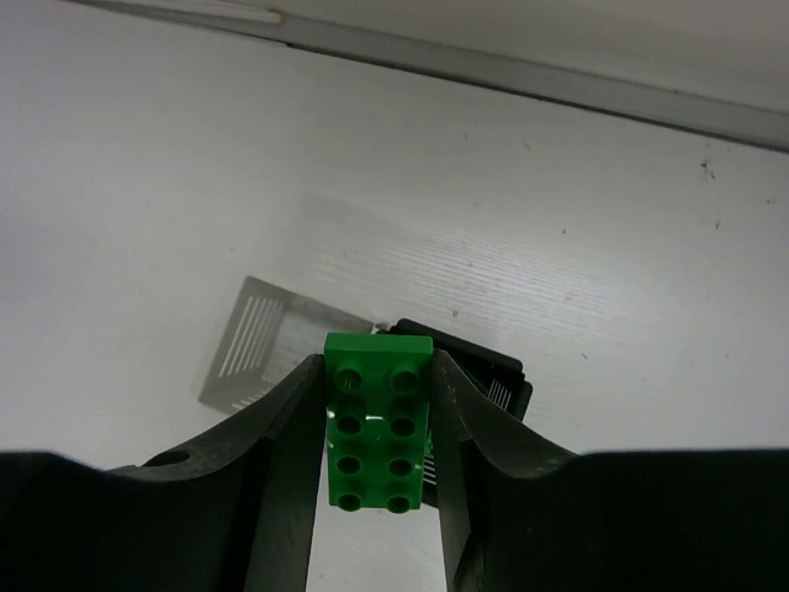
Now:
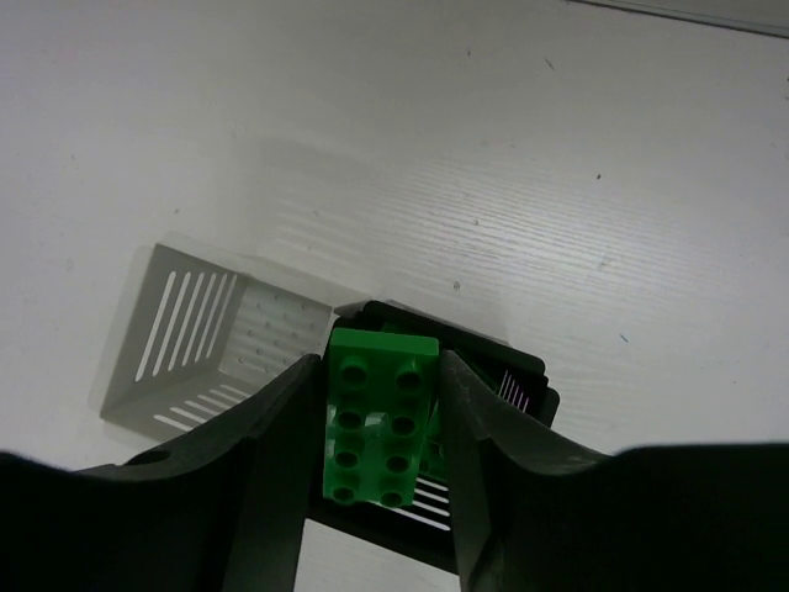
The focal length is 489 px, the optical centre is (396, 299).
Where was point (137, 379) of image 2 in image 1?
[219, 376]
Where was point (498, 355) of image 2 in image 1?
[489, 358]
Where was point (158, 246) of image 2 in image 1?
[246, 277]
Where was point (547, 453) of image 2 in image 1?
on the gripper
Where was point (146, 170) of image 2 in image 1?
[209, 217]
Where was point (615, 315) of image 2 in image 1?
[578, 337]
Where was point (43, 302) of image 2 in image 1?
[117, 321]
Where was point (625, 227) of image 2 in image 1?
[584, 270]
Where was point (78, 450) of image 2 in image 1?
[140, 444]
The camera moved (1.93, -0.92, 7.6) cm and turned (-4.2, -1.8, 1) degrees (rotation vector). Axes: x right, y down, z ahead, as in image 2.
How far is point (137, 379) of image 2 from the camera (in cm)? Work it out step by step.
In image 1: (219, 376)
Lens distortion: small
Corrected for the turn = (219, 376) rotated by (4.2, 1.8, -1) degrees = (239, 342)
Disparity in x = 239 - 137 = 102 px
Pixels from centre = 239 - 396 = -157 px
Depth = (focal length * move right - pixels from centre * move ahead) / disparity = (489 * 1.93 - (-157) * 7.6) / 102 = (943.77 - (-1193.2)) / 102 = 2136.97 / 102 = 21.0 cm
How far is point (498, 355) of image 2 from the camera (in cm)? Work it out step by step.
In image 1: (489, 358)
Lens distortion: small
Corrected for the turn = (489, 358) rotated by (4.2, 1.8, -1) degrees = (505, 320)
Disparity in y = 320 - 355 = -35 px
Pixels from centre = 320 - 299 = 21 px
Depth = (focal length * move down - pixels from centre * move ahead) / disparity = (489 * (-0.92) - 21 * 7.6) / (-35) = (-449.88 - 159.6) / (-35) = -609.48 / (-35) = 17.4 cm
